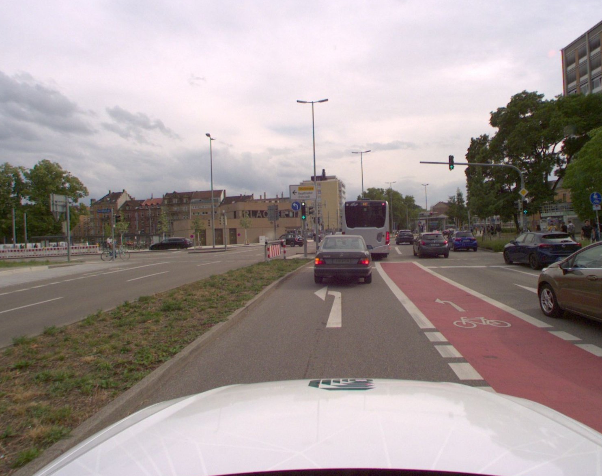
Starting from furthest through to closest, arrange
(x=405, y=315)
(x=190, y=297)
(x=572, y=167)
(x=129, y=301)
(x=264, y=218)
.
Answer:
(x=264, y=218)
(x=572, y=167)
(x=129, y=301)
(x=190, y=297)
(x=405, y=315)

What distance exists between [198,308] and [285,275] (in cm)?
543

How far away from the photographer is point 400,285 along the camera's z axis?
10.8 meters

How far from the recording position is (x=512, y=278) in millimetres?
11589

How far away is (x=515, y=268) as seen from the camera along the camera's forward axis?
14.6m

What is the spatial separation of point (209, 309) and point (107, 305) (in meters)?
2.65

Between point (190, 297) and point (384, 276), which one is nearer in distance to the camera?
point (190, 297)

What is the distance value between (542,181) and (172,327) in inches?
2108

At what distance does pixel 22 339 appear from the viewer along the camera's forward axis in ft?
17.8

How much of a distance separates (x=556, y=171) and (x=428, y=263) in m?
50.2

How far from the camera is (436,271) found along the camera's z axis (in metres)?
14.3

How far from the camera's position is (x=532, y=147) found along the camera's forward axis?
4748 centimetres

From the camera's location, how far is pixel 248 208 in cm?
7282

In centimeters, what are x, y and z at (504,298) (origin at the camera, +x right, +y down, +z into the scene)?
(456, 133, 843)

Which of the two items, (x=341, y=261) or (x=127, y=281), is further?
(x=127, y=281)

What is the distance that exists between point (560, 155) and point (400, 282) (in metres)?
48.5

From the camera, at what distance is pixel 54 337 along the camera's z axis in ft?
18.5

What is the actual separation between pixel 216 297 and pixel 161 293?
133 centimetres

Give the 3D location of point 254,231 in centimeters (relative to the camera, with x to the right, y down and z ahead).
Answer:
(-821, -124, 7336)

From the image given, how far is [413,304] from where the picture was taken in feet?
26.3

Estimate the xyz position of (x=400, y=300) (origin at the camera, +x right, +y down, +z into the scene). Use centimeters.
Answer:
(223, 135, 853)

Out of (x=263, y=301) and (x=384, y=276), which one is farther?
(x=384, y=276)

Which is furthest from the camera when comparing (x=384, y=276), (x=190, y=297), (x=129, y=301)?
(x=384, y=276)
